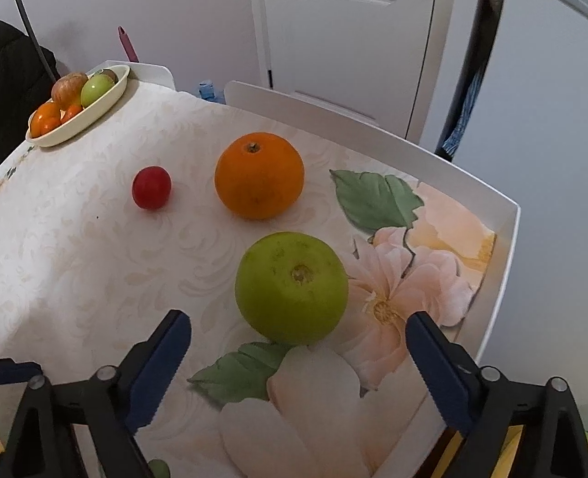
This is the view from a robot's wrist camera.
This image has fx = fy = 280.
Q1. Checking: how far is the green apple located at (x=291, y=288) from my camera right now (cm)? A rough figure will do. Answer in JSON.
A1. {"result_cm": 11}

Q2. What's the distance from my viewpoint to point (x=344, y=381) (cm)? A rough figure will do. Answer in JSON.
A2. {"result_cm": 12}

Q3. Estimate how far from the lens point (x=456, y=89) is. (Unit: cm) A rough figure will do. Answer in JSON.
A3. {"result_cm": 18}

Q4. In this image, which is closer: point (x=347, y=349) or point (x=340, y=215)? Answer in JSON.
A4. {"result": "point (x=347, y=349)"}

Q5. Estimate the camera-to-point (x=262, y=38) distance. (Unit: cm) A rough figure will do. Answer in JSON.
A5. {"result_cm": 110}

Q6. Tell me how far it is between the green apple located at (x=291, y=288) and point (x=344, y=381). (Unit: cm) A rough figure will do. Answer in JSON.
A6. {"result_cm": 6}

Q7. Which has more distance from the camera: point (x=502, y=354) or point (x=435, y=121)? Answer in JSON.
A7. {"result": "point (x=502, y=354)"}

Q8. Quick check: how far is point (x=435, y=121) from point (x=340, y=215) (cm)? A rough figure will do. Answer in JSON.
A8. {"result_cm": 13}

